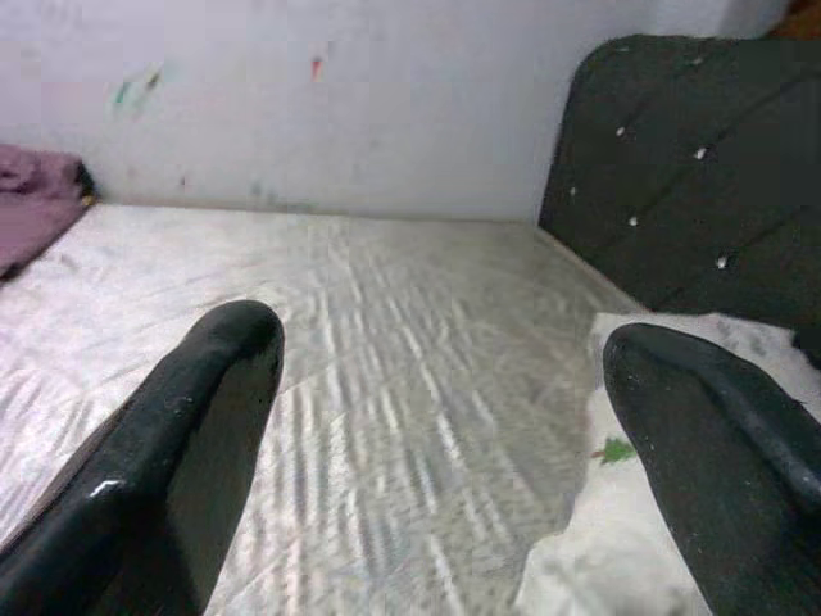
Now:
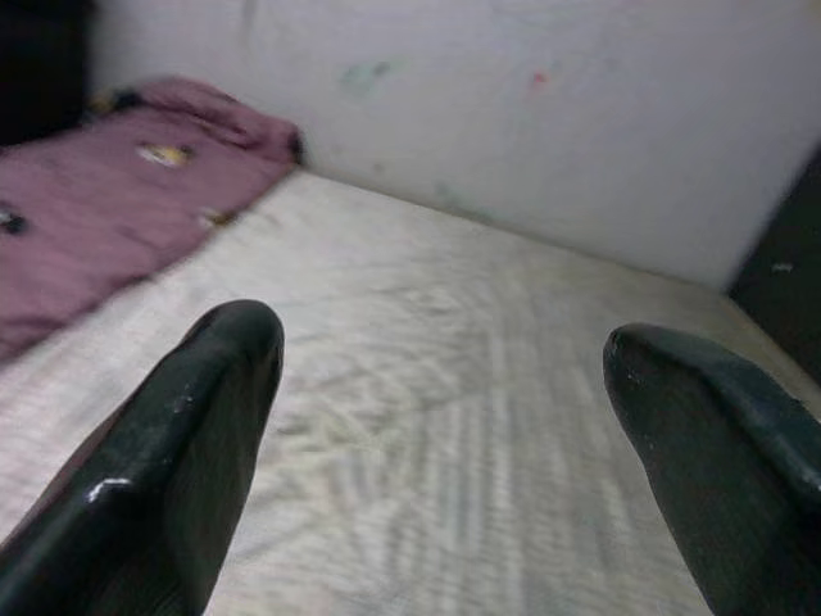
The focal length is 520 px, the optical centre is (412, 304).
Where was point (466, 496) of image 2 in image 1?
[310, 473]
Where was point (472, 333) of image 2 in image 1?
[301, 319]
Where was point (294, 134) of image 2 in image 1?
[78, 165]
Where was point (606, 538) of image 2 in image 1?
[445, 468]
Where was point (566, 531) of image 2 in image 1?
[408, 474]
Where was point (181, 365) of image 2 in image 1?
on the gripper
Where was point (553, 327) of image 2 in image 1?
[383, 295]
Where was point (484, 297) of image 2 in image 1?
[312, 284]
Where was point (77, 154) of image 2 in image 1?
out of view
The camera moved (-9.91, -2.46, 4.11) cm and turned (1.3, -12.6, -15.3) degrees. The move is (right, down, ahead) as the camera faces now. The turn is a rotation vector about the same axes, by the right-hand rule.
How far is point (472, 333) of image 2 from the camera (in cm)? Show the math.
Match in image 1: (301, 319)
Lens distortion: small
Corrected for the turn = (301, 319) rotated by (-1.3, 12.6, 15.3) degrees = (414, 316)
Disparity in x = 414 - 472 = -58 px
Pixels from centre = 414 - 412 = 2 px
Depth = (focal length × move right - pixels from centre × move ahead) / disparity = (520 × (-9.91) - 2 × 4.11) / (-58) = (-5153.2 - 8.22) / (-58) = -5161.42 / (-58) = 89.0 cm
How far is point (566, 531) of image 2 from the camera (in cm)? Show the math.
Match in image 1: (408, 474)
Lens distortion: small
Corrected for the turn = (408, 474) rotated by (-1.3, 12.6, 15.3) degrees = (475, 498)
Disparity in x = 475 - 566 = -91 px
Pixels from centre = 475 - 412 = 63 px
Depth = (focal length × move right - pixels from centre × move ahead) / disparity = (520 × (-9.91) - 63 × 4.11) / (-91) = (-5153.2 - 258.93) / (-91) = -5412.13 / (-91) = 59.5 cm
